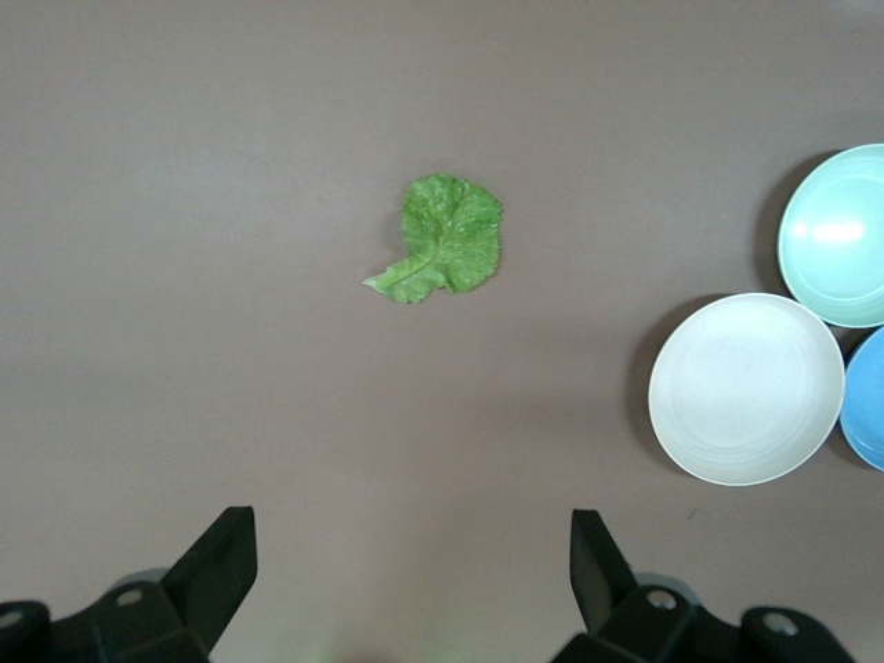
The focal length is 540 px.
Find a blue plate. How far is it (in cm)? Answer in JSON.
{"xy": [863, 380], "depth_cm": 60.4}
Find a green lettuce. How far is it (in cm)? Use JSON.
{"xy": [449, 214], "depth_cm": 58.5}
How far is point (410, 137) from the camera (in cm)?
58.1
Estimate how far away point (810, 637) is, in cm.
9.2
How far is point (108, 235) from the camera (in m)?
0.592
